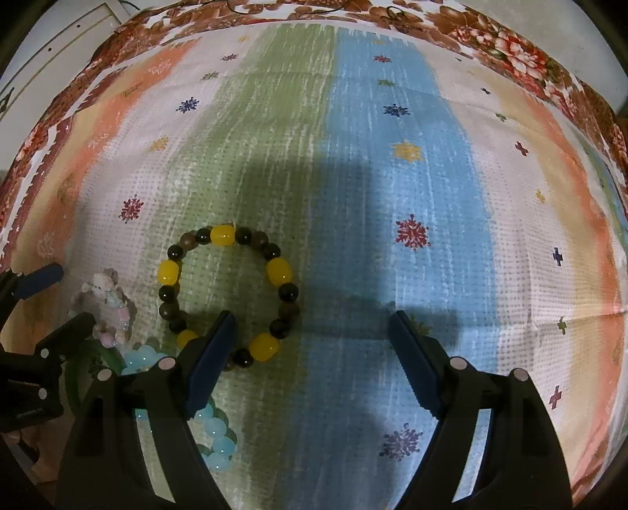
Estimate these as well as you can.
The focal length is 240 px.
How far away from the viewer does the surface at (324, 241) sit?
Close to 5.1 inches.
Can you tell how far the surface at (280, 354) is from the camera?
Its depth is about 4.3 inches.
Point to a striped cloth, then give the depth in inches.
(392, 195), 5.5 inches
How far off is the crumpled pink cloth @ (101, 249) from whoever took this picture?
I can't answer that: there isn't a crumpled pink cloth in the photo.
